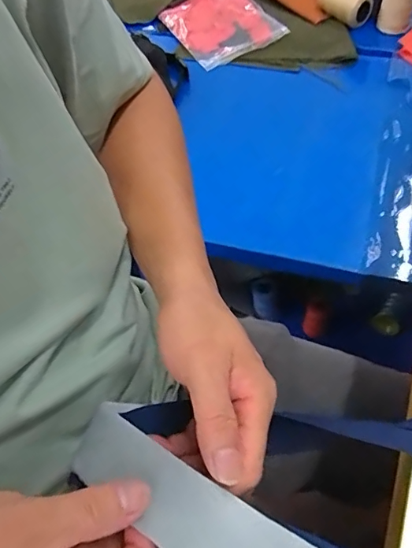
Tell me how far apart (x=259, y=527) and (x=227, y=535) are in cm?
1.6

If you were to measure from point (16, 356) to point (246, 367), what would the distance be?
0.135 m

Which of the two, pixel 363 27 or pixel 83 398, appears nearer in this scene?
pixel 83 398

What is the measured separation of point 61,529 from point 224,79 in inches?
35.90

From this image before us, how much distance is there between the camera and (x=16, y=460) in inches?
11.35

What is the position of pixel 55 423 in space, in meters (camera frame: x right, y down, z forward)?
(-0.098, 0.097, 0.304)

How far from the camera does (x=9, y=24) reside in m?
0.219

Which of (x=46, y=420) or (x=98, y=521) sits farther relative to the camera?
(x=46, y=420)

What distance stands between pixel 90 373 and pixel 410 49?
91.8cm

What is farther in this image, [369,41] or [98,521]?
[369,41]

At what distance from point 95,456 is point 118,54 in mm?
282

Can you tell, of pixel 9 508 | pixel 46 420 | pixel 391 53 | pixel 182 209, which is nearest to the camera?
pixel 9 508

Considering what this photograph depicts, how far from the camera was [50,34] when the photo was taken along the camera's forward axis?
0.886 feet

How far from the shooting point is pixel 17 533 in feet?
0.689

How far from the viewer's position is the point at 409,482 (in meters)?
0.256

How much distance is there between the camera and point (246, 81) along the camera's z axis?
0.942 metres

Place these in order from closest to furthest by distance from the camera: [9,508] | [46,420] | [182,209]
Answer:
[9,508] → [46,420] → [182,209]

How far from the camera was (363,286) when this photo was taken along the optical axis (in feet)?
3.768

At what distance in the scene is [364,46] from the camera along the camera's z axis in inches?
37.07

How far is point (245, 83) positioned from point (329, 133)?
0.221m

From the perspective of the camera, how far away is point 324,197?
730 millimetres

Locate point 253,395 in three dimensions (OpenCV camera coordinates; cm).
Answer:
(2.6, 6.7, 25.7)

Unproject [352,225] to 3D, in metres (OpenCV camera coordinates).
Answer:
(0.209, -0.069, 0.657)
